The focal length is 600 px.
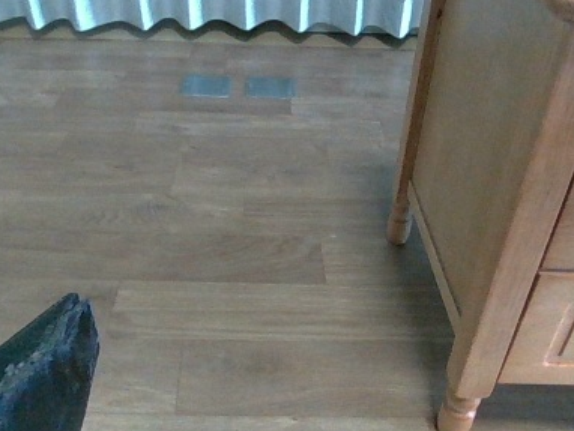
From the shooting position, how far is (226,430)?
0.710m

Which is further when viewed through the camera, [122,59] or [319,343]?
[122,59]

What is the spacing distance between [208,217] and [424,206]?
1.307 ft

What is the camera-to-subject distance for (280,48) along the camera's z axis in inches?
72.97

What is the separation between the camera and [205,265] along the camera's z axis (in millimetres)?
964

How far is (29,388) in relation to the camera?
7.7 centimetres

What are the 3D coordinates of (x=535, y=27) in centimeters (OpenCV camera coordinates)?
(20.1, -15.2, 48.3)

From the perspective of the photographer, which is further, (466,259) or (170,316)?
(170,316)

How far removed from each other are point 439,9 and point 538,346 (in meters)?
0.431

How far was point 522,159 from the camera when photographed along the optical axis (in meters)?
0.517

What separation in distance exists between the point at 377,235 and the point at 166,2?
3.900 feet

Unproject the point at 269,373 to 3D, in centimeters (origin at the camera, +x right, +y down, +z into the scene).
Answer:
(-2.3, 20.4, 78.3)

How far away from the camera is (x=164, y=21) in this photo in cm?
196.1

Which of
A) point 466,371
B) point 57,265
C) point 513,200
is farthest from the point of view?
point 57,265

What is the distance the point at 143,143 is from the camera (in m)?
1.306

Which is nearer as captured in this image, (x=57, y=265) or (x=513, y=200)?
(x=513, y=200)

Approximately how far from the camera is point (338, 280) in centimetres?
94.4

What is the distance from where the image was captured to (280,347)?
82.2 cm

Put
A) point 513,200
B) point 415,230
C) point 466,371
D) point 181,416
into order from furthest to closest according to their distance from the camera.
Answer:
1. point 415,230
2. point 181,416
3. point 466,371
4. point 513,200

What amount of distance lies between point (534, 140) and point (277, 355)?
45.9cm

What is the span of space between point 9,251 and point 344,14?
1.374m

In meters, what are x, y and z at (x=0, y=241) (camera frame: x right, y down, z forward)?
(-0.484, 0.043, 1.000)

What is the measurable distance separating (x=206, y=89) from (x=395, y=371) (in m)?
1.008
